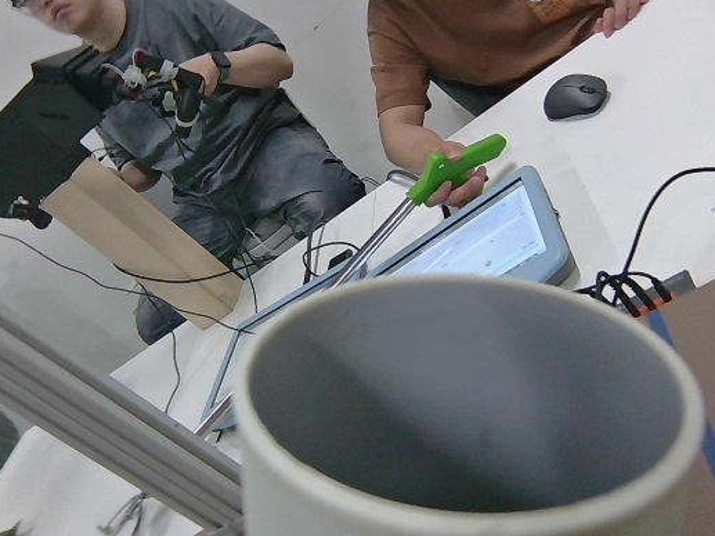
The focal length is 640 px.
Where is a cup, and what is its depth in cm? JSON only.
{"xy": [451, 405], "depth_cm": 16.0}
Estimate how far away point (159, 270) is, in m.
1.230
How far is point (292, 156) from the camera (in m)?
1.459
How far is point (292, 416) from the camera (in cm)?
13.7
